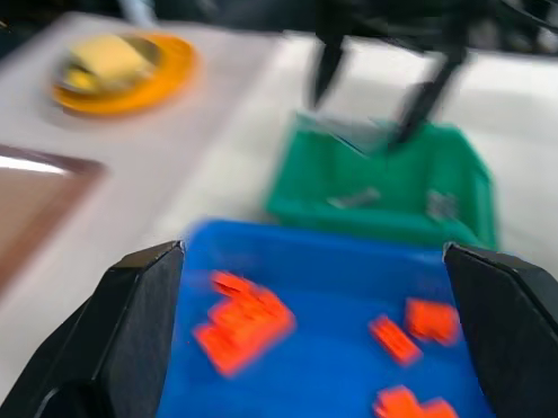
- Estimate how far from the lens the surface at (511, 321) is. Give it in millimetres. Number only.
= 75
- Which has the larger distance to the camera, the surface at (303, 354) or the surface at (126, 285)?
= surface at (303, 354)
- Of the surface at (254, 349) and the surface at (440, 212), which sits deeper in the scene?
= surface at (440, 212)
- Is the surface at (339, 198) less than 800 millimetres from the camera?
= Yes.
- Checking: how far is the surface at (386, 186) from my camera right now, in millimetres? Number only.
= 385
